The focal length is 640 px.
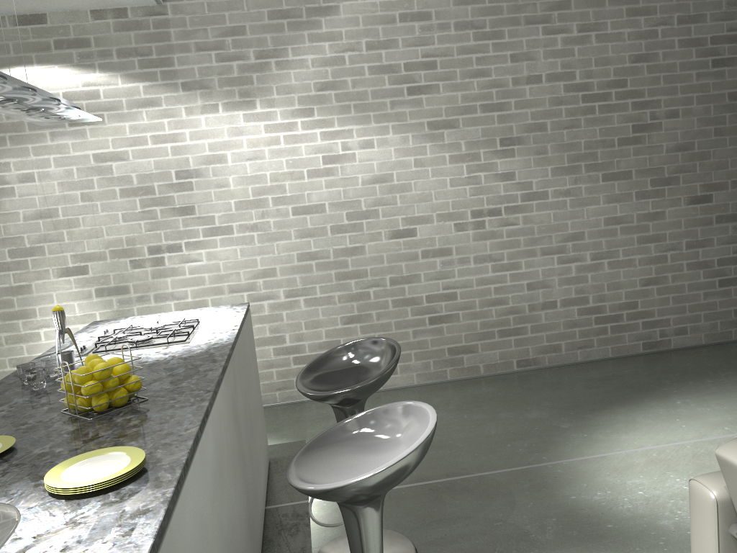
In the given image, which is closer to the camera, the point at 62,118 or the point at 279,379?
the point at 62,118

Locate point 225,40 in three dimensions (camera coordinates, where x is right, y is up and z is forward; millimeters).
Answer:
(-1019, 1681, 4551)

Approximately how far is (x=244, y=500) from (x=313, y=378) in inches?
21.5

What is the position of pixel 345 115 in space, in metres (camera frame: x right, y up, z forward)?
(-0.17, 1.19, 4.71)

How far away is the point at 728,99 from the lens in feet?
16.6

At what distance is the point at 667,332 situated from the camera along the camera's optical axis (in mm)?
5233

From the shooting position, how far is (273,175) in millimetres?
4703

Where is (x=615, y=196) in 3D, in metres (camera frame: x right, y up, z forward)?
(1.95, 0.63, 5.04)

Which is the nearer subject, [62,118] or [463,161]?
[62,118]

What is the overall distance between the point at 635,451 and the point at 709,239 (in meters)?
2.47

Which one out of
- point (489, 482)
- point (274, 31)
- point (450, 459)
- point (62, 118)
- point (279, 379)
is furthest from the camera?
point (279, 379)

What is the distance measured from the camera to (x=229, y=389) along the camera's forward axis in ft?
8.08

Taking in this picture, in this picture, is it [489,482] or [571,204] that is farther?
[571,204]

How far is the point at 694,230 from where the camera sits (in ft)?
16.9

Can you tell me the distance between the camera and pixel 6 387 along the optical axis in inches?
94.4

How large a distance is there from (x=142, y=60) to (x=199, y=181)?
920 mm

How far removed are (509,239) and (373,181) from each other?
1.16 meters

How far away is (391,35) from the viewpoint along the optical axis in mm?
4683

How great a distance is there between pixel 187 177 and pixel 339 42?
58.2 inches

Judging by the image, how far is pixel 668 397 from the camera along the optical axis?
13.9 feet

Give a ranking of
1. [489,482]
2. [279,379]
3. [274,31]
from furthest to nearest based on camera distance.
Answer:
[279,379]
[274,31]
[489,482]

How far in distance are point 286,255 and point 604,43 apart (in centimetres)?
291

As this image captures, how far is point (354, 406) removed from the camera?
2.56 meters
